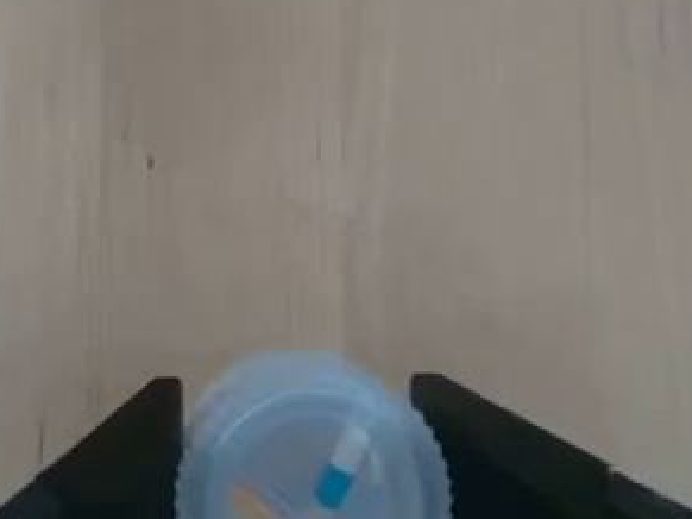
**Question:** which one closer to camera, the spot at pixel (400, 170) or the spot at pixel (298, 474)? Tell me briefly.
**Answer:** That's the spot at pixel (298, 474).

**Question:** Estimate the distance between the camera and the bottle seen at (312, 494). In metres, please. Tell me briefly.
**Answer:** It's 0.090 metres away.

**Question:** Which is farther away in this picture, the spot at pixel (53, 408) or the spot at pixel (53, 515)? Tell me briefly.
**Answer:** the spot at pixel (53, 408)

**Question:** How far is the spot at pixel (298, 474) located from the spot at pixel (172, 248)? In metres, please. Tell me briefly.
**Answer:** I get 0.068 metres.

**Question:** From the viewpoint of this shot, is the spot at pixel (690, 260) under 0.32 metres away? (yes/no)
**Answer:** Yes.

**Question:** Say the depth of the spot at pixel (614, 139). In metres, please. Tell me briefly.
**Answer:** About 0.156 metres.

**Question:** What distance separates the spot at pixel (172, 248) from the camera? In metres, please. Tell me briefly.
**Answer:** Looks like 0.145 metres.

